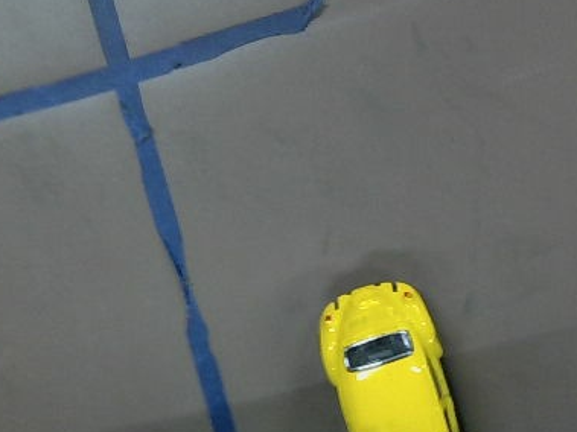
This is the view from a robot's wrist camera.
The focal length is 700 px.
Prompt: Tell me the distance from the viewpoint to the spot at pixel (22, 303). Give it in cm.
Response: 31.6

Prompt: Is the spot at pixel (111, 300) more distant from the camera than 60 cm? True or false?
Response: false

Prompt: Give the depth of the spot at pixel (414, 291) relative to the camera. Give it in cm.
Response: 28.1

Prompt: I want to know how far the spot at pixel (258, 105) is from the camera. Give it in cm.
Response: 29.4

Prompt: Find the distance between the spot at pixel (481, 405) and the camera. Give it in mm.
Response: 292

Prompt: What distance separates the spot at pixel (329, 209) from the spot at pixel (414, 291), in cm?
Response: 4.9

